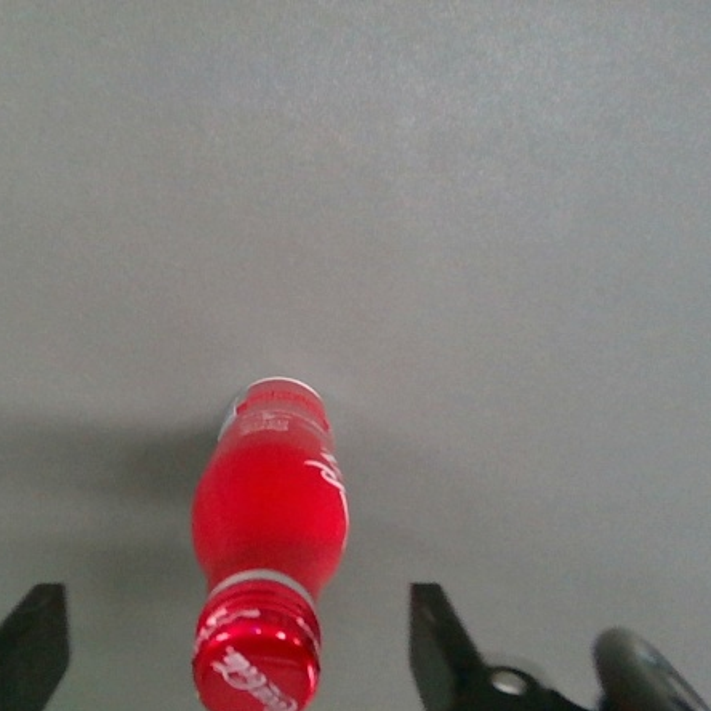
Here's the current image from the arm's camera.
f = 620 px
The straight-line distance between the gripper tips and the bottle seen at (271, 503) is 40 millimeters.
